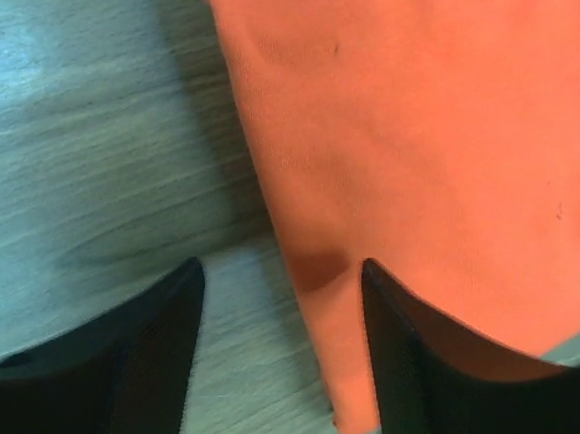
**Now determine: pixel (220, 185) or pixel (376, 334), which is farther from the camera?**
pixel (220, 185)

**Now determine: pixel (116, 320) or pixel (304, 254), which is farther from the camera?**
pixel (304, 254)

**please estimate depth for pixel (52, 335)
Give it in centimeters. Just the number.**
15.8

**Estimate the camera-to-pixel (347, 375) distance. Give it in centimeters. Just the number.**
17.7

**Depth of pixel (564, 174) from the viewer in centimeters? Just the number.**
17.0

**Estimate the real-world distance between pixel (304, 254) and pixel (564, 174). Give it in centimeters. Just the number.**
9.9

